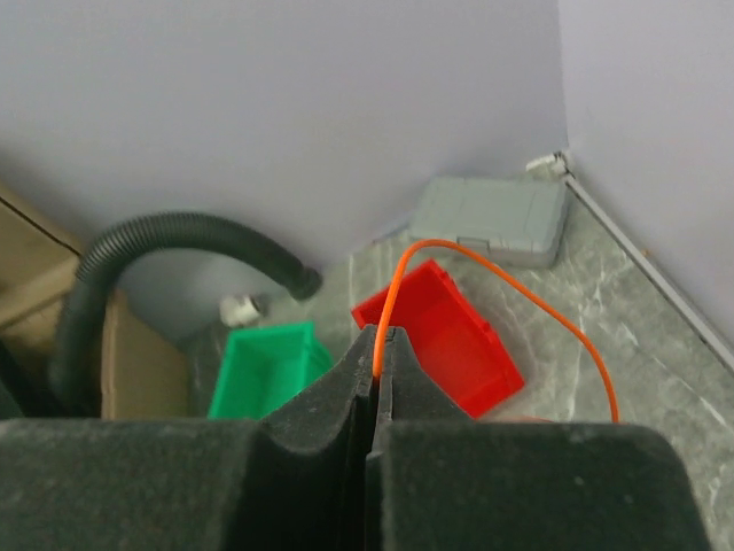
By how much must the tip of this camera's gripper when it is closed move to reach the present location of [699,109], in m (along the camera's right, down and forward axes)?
(0.284, -0.163, 0.261)

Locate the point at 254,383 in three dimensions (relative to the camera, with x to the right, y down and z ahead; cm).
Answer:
(-14.6, 14.1, 65.9)

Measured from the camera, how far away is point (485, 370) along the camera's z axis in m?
0.577

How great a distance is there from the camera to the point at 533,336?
58.4 centimetres

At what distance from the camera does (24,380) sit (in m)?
0.640

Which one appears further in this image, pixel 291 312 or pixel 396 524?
pixel 291 312

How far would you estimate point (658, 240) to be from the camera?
58.5cm

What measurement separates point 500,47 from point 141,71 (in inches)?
15.76

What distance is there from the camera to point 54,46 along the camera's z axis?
48.1cm

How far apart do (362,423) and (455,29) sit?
0.574 meters

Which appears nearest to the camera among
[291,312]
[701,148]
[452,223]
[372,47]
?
[701,148]

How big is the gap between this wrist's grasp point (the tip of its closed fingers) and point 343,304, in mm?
570

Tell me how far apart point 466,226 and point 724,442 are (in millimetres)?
369

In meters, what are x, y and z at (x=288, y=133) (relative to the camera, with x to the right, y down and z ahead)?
(-0.094, -0.171, 0.608)

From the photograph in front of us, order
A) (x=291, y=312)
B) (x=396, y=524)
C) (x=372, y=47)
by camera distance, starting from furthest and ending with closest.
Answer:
(x=291, y=312), (x=372, y=47), (x=396, y=524)

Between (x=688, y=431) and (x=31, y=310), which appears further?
(x=31, y=310)

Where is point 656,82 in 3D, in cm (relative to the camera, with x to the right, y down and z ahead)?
(27.5, -18.4, 45.0)

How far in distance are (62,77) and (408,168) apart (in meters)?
0.407

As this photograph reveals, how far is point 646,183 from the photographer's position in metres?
0.553

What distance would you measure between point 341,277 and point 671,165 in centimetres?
45.2

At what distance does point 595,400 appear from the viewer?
518mm

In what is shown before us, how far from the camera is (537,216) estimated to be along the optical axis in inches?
24.45

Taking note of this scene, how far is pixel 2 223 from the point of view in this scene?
1.947 ft

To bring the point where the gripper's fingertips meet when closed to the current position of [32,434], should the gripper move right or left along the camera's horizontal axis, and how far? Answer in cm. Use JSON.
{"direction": "left", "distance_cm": 2.7}

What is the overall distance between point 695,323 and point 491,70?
38.2 cm

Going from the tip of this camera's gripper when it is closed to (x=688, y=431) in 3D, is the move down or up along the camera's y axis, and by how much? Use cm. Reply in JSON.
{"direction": "down", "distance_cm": 13.6}

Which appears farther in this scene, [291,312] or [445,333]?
[291,312]
